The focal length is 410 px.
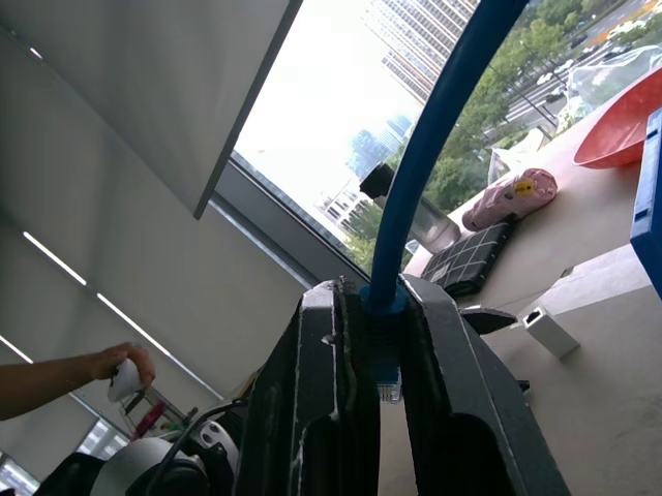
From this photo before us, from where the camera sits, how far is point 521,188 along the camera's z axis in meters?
0.502

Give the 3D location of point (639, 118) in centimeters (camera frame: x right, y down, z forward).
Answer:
(33.8, -14.3, 43.7)

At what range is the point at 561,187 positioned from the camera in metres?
0.504

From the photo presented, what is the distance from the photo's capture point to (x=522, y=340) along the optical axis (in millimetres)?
348

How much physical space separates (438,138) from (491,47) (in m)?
0.015

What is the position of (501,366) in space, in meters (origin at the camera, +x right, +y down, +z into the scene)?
(0.028, 0.019, 0.067)

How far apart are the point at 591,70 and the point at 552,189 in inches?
16.25

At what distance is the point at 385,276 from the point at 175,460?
0.259 m

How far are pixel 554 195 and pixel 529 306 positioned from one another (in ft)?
0.648

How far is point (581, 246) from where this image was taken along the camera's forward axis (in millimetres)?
372

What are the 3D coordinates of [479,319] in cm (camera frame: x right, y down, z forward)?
(13.3, 6.2, 35.7)

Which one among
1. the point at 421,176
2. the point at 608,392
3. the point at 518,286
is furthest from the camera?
the point at 518,286

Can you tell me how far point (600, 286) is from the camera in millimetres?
310

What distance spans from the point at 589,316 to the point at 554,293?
2.19 inches

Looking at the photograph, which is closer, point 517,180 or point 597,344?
point 597,344

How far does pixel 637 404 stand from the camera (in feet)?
0.738

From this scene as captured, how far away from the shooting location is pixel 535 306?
14.40 inches

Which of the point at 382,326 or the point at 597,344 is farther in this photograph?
the point at 597,344

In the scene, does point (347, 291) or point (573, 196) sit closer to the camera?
point (347, 291)

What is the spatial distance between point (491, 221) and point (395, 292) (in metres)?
0.536

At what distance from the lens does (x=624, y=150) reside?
1.192 feet

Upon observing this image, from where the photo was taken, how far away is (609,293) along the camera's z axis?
297 millimetres

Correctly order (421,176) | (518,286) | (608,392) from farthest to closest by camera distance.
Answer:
(518,286) > (608,392) > (421,176)
